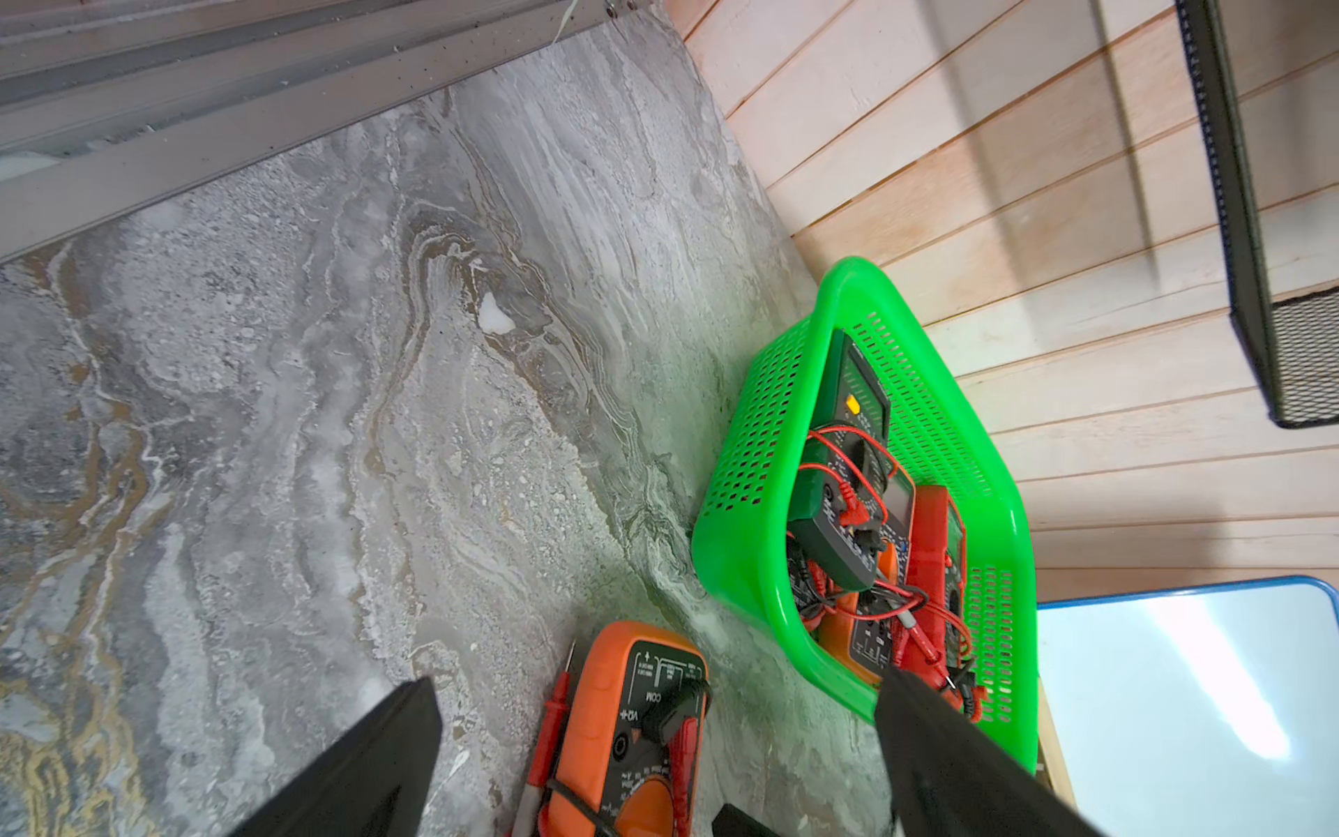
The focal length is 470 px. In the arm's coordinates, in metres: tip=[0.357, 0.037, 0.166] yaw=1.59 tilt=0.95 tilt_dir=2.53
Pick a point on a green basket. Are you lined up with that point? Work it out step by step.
Green basket: at (941, 446)
Where the gripper would land if lowered vertically: (439, 619)
Error right in the picture: about 0.395 m
Error up in the picture: about 0.114 m
Picture right, in the arm's axes = (cos(yaw), sin(yaw)) = (cos(1.59), sin(1.59)) = (-0.019, 1.000)
Picture up, in the arm's axes = (-sin(yaw), cos(yaw)) = (-1.000, -0.019)
Move = error right * picture right + error up * picture up = 0.395 * (-0.019, 1.000) + 0.114 * (-1.000, -0.019) = (-0.122, 0.393) m
Goal = tip + move = (0.357, 0.037) + (-0.122, 0.393) = (0.235, 0.430) m
Length of the move = sqrt((-0.122)^2 + 0.393^2) = 0.412 m
Lined up (within 0.02 m)? 0.412 >= 0.02, so no
